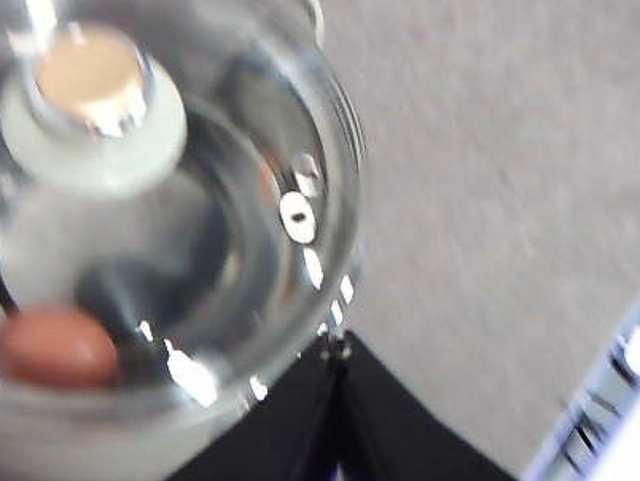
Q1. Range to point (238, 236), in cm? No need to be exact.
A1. I'd say 44 centimetres.

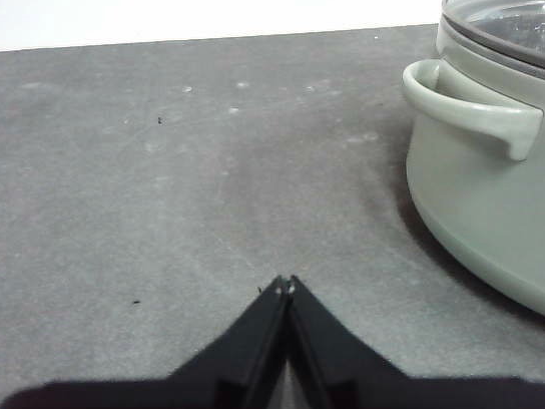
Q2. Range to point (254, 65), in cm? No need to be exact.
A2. I'd say 59 centimetres.

